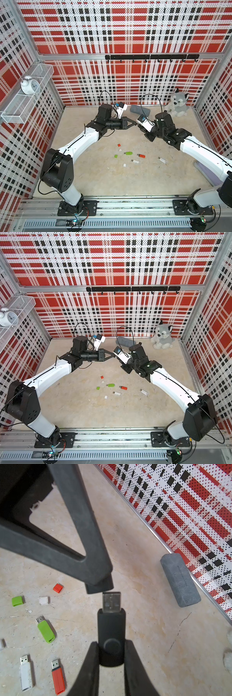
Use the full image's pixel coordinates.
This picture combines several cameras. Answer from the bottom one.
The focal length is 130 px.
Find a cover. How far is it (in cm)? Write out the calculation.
Location: (99, 586)
Opposite edges: (85, 587), (112, 581)
Apparent size = sqrt((112 - 85)^2 + (587 - 581)^2) = 28 px
Real size ≈ 1.7 cm
Depth = focal length * real size / apparent size = 130 * 1.7 / 28 = 7.9 cm
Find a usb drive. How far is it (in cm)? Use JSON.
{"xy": [111, 632], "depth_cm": 8.7}
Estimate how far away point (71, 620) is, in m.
0.302
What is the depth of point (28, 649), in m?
0.259
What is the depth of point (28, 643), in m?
0.263
